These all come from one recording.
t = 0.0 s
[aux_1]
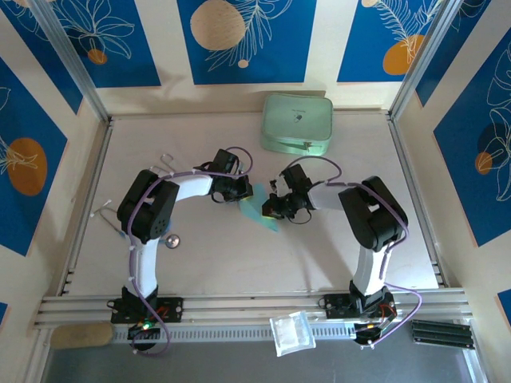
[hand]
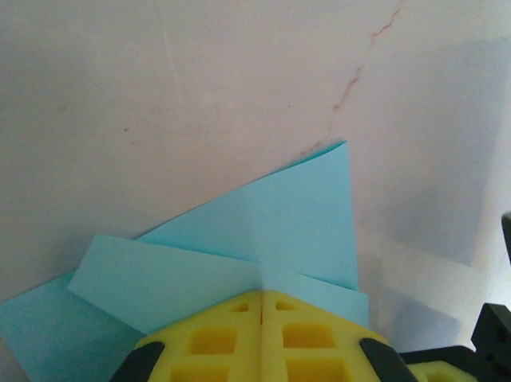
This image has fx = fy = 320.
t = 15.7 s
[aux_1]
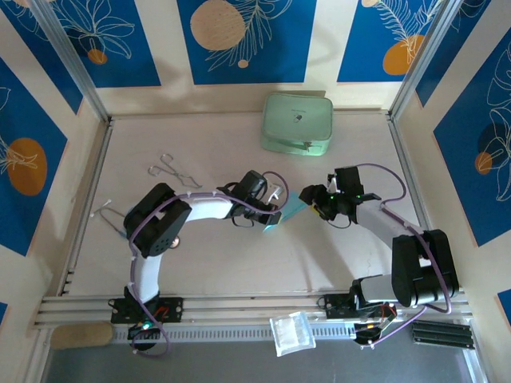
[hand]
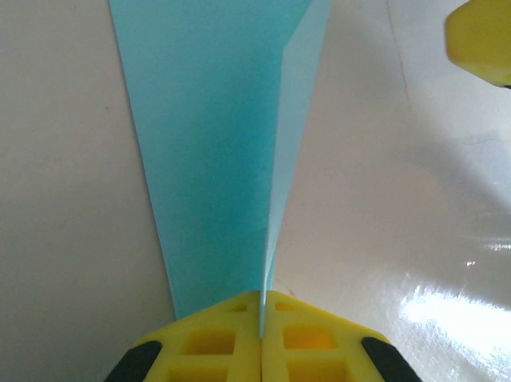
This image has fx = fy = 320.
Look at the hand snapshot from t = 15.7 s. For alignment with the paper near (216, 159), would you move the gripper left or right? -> To grasp the paper near (216, 159), the jaws have to slide left.
